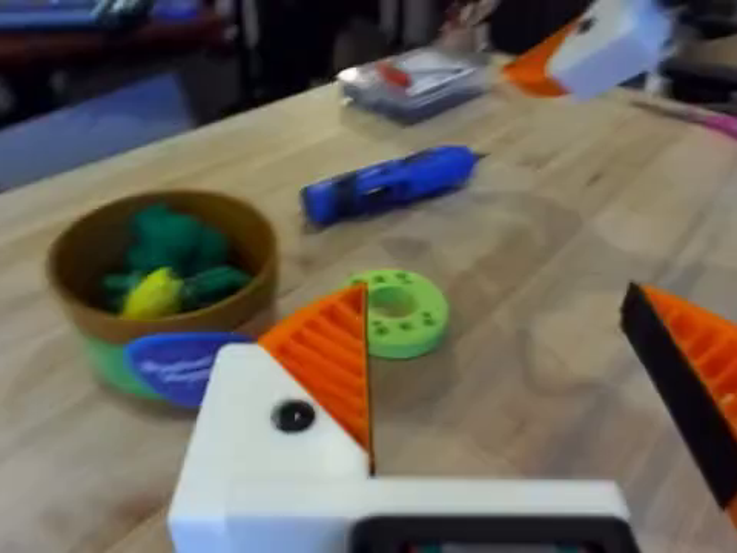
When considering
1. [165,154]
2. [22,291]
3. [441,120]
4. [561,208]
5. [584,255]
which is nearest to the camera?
[22,291]

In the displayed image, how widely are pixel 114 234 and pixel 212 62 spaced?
3274mm

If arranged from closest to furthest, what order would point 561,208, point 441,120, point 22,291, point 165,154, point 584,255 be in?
point 22,291, point 584,255, point 561,208, point 165,154, point 441,120

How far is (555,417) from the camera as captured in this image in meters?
0.381

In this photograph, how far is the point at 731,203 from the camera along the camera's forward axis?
62.4cm

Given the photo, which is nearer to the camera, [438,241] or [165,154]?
[438,241]

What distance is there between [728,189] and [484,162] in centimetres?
28.1

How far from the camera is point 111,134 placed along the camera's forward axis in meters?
1.513

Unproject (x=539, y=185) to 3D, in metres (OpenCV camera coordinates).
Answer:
(0.193, -0.103, 0.634)

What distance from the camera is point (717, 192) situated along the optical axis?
0.642m

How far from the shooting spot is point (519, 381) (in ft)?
1.324

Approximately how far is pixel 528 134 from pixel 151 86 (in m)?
1.223

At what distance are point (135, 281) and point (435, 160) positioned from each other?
13.94 inches

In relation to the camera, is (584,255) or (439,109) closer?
(584,255)

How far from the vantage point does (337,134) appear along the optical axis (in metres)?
0.715

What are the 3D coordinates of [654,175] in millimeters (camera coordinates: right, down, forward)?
(341, -120, 669)

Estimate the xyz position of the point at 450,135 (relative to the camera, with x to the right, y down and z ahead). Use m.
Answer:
(0.106, -0.182, 0.727)

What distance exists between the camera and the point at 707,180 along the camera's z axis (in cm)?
66.5

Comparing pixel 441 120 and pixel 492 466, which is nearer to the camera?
pixel 492 466

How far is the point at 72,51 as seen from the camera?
1.273m

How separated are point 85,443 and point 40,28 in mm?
1292

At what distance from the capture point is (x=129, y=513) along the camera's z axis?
1.023ft

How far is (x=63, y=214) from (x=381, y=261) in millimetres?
312
